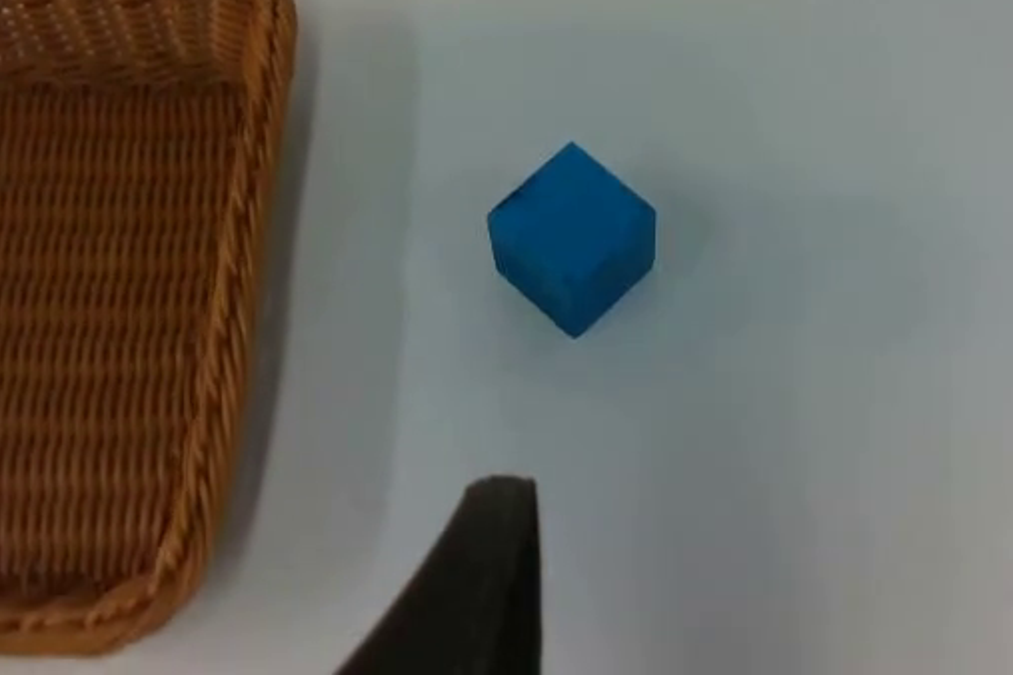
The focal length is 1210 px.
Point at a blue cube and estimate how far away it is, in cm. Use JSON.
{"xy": [572, 236], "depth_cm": 48.1}
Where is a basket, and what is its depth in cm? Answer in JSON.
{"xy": [230, 218], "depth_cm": 47.6}
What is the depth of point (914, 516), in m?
0.474
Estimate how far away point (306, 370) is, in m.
0.511
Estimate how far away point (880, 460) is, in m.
0.485
